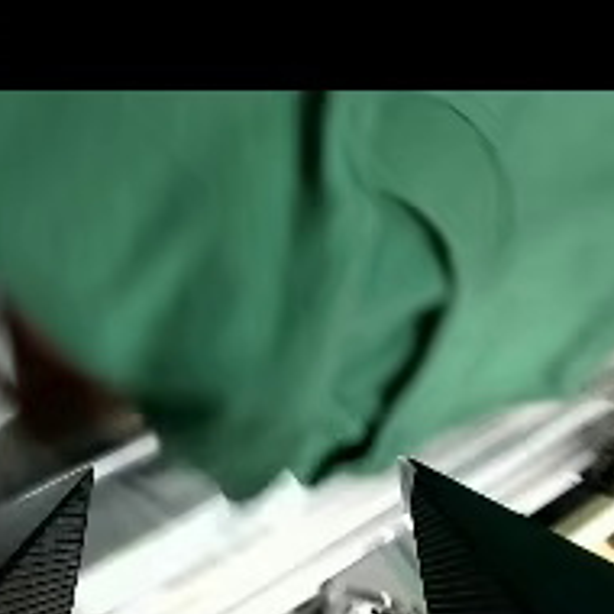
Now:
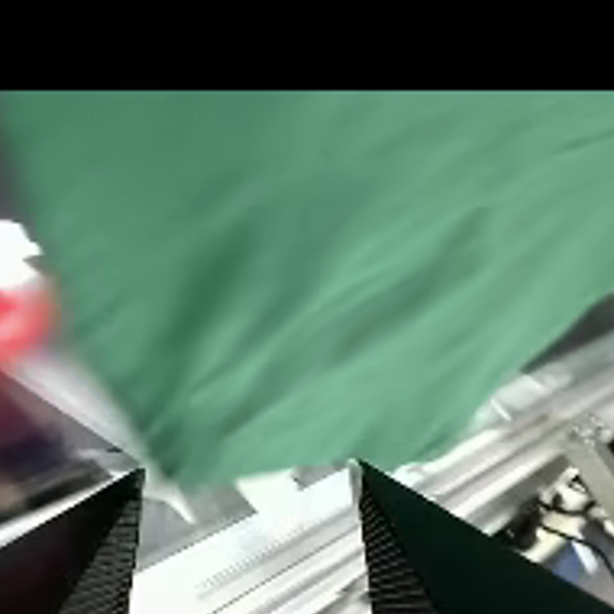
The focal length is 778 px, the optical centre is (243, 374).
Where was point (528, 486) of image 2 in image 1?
[596, 428]
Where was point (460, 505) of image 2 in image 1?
[473, 472]
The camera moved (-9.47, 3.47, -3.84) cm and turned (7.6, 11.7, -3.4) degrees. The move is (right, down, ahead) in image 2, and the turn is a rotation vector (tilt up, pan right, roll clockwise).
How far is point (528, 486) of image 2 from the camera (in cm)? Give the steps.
Match in image 1: (596, 428)
Lens distortion: small
Without the rotation = (596, 428) rotated by (-7.6, -11.7, 3.4) degrees = (417, 542)
Shift in x = 417 - 528 = -111 px
Pixels from centre = 417 - 243 = 174 px
Depth = (focal length * move right - pixels from centre * move ahead) / shift = (778 * (-9.47) - 174 * (-3.84)) / (-111) = (-7367.66 - (-668.16)) / (-111) = -6699.5 / (-111) = 60.4 cm
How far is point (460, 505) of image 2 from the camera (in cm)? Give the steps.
Match in image 1: (473, 472)
Lens distortion: small
Without the rotation = (473, 472) rotated by (-7.6, -11.7, 3.4) degrees = (302, 583)
Shift in x = 302 - 460 = -158 px
Pixels from centre = 302 - 243 = 59 px
Depth = (focal length * move right - pixels from centre * move ahead) / shift = (778 * (-9.47) - 59 * (-3.84)) / (-158) = (-7367.66 - (-226.56)) / (-158) = -7141.1 / (-158) = 45.2 cm
